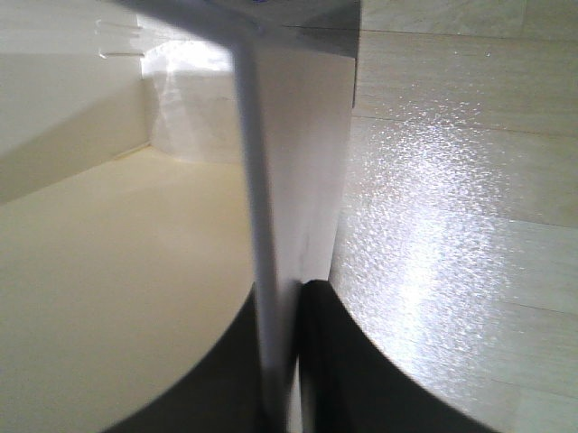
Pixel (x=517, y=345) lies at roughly 67.1 cm from the camera.
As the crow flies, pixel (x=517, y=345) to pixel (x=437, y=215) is 22.4 cm.
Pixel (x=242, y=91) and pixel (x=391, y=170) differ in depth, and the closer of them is pixel (x=242, y=91).
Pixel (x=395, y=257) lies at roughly 70.3 cm from the camera.
